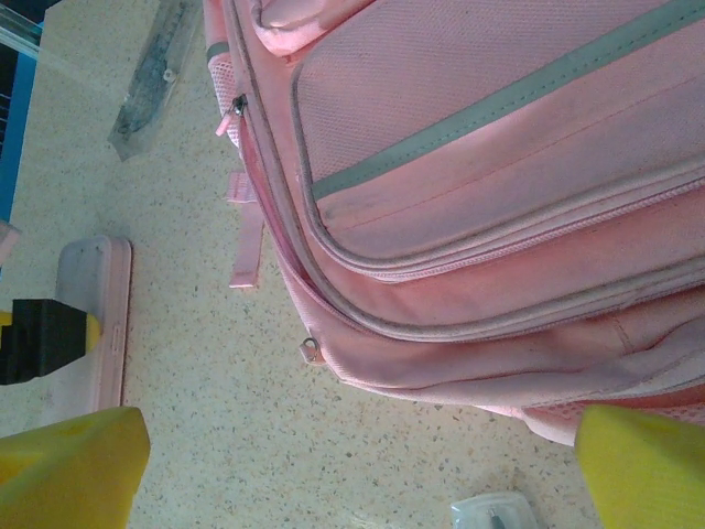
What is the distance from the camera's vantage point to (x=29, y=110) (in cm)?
60.4

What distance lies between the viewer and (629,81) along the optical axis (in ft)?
0.458

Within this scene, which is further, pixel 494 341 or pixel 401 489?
pixel 401 489

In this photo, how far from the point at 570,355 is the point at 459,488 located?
12.7cm

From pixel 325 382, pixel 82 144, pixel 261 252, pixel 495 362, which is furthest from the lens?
pixel 82 144

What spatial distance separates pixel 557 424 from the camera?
167 mm

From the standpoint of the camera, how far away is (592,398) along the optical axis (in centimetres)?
15.4

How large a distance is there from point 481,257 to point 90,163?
19.87 inches

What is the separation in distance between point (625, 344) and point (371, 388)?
0.334 feet

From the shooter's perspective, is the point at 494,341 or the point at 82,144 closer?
the point at 494,341

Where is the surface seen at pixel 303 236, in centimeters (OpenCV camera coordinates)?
(-2.5, -1.6, 21.1)

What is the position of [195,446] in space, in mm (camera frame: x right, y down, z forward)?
(-131, 147, 353)

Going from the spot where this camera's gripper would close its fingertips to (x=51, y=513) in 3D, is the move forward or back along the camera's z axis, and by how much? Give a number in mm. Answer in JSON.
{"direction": "back", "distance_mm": 26}

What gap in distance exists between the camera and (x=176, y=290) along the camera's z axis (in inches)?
15.44

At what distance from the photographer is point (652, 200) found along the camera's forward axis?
0.448 ft

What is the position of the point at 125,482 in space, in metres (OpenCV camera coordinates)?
(-0.047, 0.043, 0.087)

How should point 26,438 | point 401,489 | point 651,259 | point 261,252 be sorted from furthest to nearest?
point 261,252, point 401,489, point 651,259, point 26,438

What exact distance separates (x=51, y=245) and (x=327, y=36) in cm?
47.4

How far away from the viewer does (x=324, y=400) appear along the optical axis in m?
0.299

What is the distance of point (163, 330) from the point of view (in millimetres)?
393

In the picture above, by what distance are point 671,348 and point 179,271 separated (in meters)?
0.367

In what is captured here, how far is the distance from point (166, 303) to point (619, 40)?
1.249 ft

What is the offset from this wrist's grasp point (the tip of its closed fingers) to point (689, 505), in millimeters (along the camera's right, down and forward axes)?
(48, 0, -30)

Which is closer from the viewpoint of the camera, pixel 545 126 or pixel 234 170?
pixel 545 126

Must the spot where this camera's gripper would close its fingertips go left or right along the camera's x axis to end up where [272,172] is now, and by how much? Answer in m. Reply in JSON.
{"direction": "left", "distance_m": 0.045}

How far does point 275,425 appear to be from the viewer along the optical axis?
1.036ft

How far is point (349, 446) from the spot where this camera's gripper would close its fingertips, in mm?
208
